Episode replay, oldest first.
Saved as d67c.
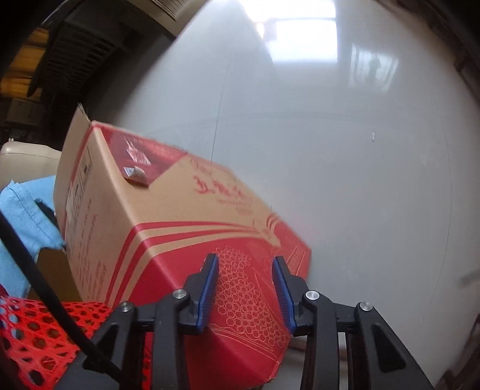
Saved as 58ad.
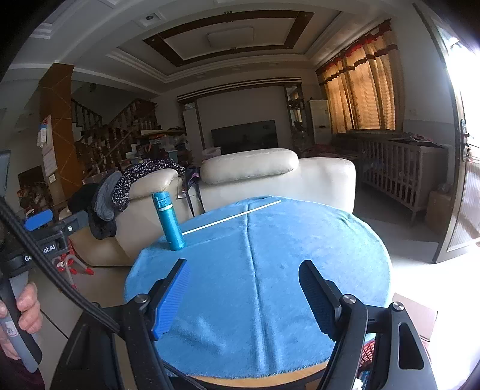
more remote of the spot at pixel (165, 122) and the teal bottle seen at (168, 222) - the spot at pixel (165, 122)
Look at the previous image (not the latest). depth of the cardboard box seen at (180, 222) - 13.6 cm
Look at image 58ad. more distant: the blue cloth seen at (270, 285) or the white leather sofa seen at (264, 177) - the white leather sofa
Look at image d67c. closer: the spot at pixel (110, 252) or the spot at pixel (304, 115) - the spot at pixel (110, 252)
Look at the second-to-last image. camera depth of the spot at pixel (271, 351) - 9.0 cm
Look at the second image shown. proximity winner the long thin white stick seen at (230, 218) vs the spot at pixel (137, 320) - the spot at pixel (137, 320)
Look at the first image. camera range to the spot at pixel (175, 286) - 8.9 cm
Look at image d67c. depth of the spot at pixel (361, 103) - 37.4 cm
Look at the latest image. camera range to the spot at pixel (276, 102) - 431.4 cm
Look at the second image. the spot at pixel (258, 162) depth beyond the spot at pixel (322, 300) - 83.8 cm
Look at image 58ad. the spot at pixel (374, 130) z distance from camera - 199.2 cm
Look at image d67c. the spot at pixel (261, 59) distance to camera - 49.9 cm
